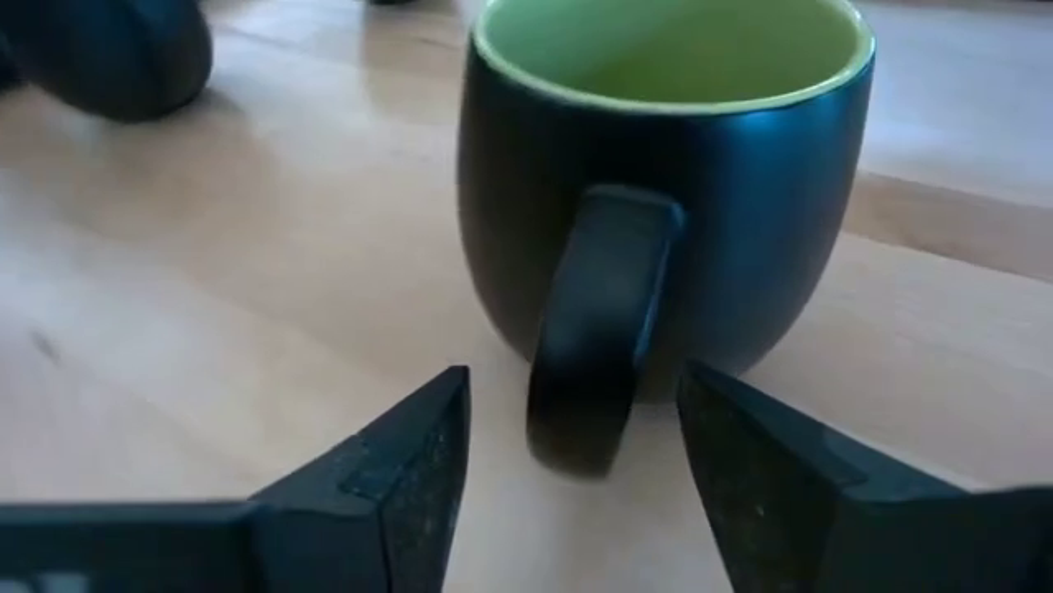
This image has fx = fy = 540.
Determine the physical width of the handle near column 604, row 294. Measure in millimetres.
18 millimetres
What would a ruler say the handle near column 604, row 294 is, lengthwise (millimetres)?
54 millimetres
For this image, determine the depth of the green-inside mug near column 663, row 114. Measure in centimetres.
9.3 centimetres
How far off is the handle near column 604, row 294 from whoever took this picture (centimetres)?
9.1 centimetres
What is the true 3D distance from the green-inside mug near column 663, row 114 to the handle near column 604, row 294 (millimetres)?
33 millimetres
